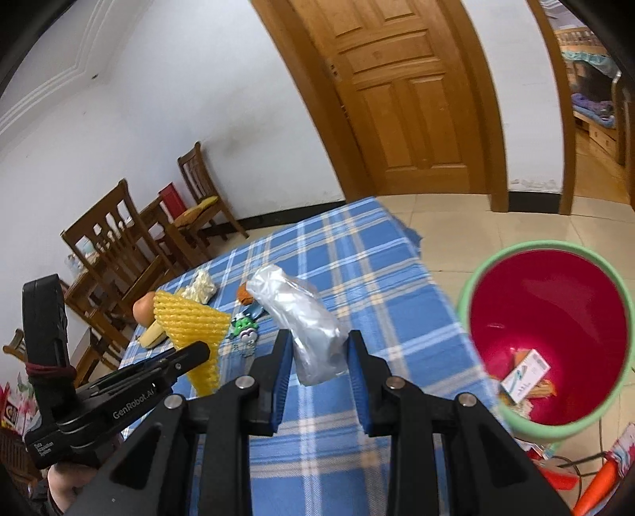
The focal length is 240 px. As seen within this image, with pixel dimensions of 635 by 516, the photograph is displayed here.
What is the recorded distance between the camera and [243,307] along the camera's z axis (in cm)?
33.1

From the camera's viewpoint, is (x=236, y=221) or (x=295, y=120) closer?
(x=295, y=120)

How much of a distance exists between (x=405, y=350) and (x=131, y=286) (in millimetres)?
1196

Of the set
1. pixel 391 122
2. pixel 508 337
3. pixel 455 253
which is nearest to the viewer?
pixel 508 337

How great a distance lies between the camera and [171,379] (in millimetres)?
133

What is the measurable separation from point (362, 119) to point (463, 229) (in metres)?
0.880

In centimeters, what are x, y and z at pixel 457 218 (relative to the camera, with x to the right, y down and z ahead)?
(74.5, -30.9, 112.5)

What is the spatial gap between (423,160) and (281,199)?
1014 mm

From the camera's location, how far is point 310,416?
0.179 m

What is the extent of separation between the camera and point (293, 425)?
0.178 meters

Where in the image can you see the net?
(191, 322)

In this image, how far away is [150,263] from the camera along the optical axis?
3.341ft

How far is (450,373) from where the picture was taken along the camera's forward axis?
0.159 meters

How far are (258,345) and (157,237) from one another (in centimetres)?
237.9

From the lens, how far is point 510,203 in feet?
3.102

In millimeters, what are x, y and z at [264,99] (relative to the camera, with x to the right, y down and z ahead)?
(-314, -1038, 1138)

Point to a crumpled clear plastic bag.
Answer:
(296, 308)

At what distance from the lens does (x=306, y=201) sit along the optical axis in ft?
5.316

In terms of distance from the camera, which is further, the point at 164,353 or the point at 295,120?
the point at 295,120
